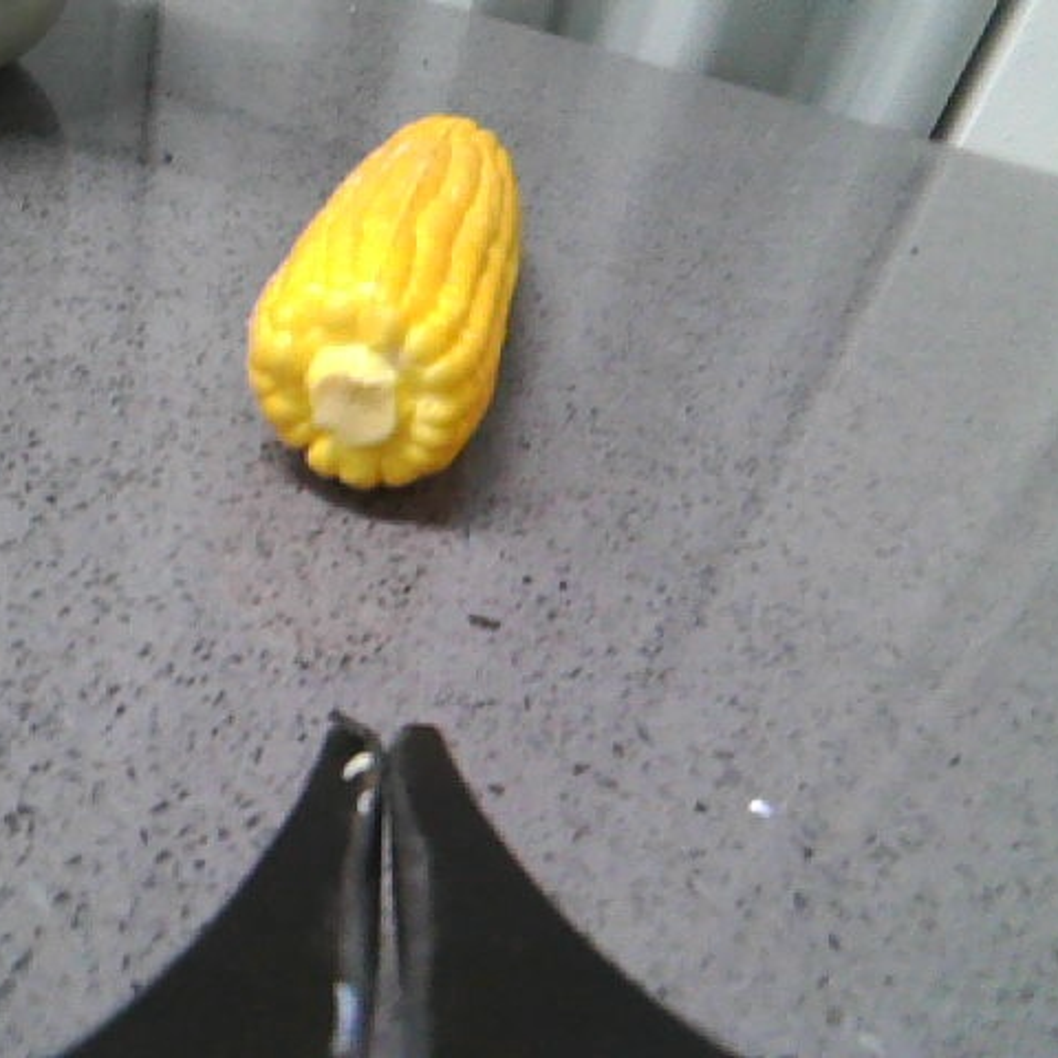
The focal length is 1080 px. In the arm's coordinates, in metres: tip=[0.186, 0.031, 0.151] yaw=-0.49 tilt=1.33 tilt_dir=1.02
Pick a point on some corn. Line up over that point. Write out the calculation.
Corn: at (378, 325)
Where the gripper would land: (330, 1001)
Offset right in the image ~ -0.002 m
Offset up in the image ~ 0.104 m
Image right, in the arm's axes = (cos(yaw), sin(yaw)) = (cos(-0.49), sin(-0.49)) = (0.882, -0.471)
Image up, in the arm's axes = (-sin(yaw), cos(yaw)) = (0.471, 0.882)
Move = offset right * image right + offset up * image up = -0.002 * (0.882, -0.471) + 0.104 * (0.471, 0.882) = (0.047, 0.093) m
New position = tip + move = (0.186, 0.031) + (0.047, 0.093) = (0.233, 0.124) m
Length of the move = sqrt(0.047**2 + 0.093**2) = 0.104 m
Already lined up (within 0.02 m)? 0.104 >= 0.02, so no
